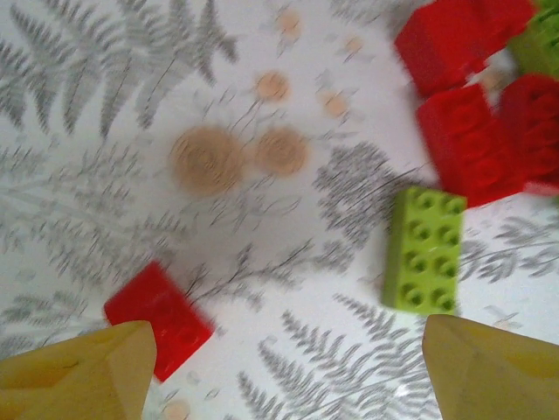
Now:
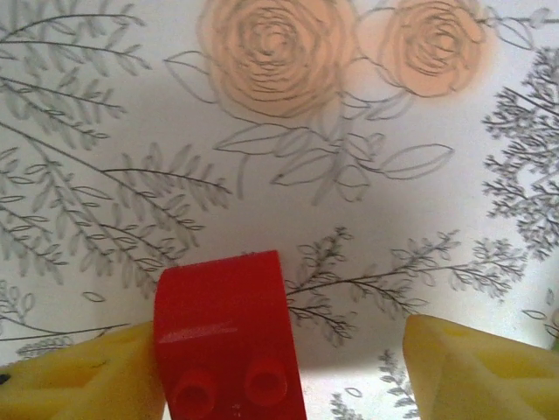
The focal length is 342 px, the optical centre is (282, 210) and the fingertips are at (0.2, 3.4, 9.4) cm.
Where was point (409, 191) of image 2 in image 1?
[282, 221]
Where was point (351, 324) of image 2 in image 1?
[262, 297]
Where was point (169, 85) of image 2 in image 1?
[156, 185]
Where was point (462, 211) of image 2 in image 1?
[312, 228]
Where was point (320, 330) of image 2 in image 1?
[245, 304]
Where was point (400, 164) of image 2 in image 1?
[275, 208]
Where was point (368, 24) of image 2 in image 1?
[248, 147]
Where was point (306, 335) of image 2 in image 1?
[237, 308]
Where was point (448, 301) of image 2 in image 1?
[316, 277]
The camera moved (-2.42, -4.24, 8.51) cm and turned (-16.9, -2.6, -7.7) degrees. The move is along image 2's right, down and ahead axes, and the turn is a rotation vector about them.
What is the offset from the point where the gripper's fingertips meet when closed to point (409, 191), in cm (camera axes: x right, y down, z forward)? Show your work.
Same point in image 1: (282, 221)
Lens distortion: small
Corrected for the turn = (282, 221) rotated by (16.9, 2.6, 7.7) degrees = (303, 119)
Parallax in x = 303 - 409 = -106 px
Pixels from centre = 303 - 282 = 21 px
Depth = (focal length × move right - pixels from centre × move ahead) / parallax = (342 × (-2.42) - 21 × 8.51) / (-106) = (-827.64 - 178.71) / (-106) = -1006.35 / (-106) = 9.5 cm
Right of the camera = (x - centre x) × depth / focal length = (409 - 282) × 9.5 / 342 = 3.5 cm
Down from the camera = (y - centre y) × depth / focal length = (191 - 210) × 9.5 / 342 = -0.5 cm
Offset = (right, down, depth) - fingertips = (3.5, -0.5, 9.5) - (0.2, 3.4, 9.4) = (3.3, -3.9, 0.1) cm
If I closed now, would that point be between the fingertips? no
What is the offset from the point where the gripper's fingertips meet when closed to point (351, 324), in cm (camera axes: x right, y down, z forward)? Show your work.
Same point in image 1: (262, 297)
Lens distortion: small
Corrected for the turn = (262, 297) rotated by (16.9, 2.6, 7.7) degrees = (274, 192)
Parallax in y = 192 - 324 = -132 px
Pixels from centre = 192 - 210 = -18 px
Depth = (focal length × move down - pixels from centre × move ahead) / parallax = (342 × (-4.24) - (-18) × 8.51) / (-132) = (-1450.08 - (-153.18)) / (-132) = -1296.9 / (-132) = 9.8 cm
Right of the camera = (x - centre x) × depth / focal length = (351 - 282) × 9.8 / 342 = 2.0 cm
Down from the camera = (y - centre y) × depth / focal length = (324 - 210) × 9.8 / 342 = 3.3 cm
Offset = (right, down, depth) - fingertips = (2.0, 3.3, 9.8) - (0.2, 3.4, 9.4) = (1.8, -0.1, 0.4) cm
If I closed now, would that point be between the fingertips? maybe
